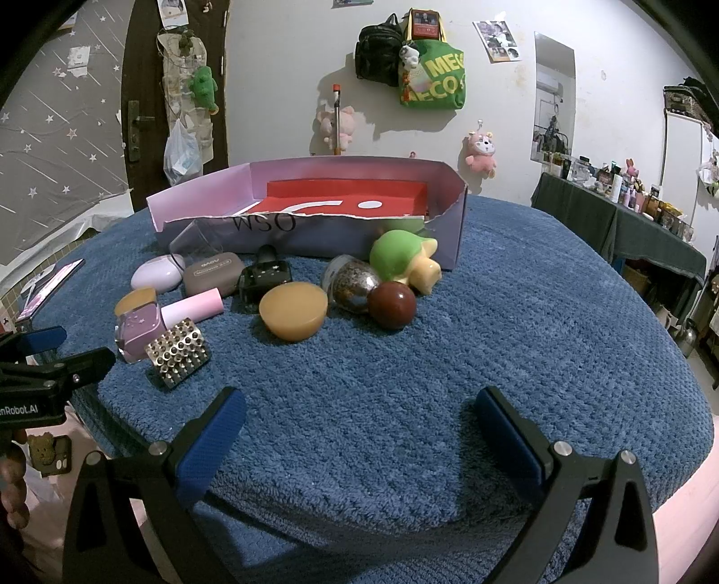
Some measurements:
**Question:** A person stands opposite the camera, facing it. Is 'reach right from the green toy near (402, 258)' the right advice for getting the studded gold cylinder near (178, 353)?
**Answer:** yes

**Question:** Passing an item from the spot of the dark red ball near (391, 306) to the spot of the purple nail polish bottle near (144, 326), which image direction does it move: right or left?
**Answer:** left

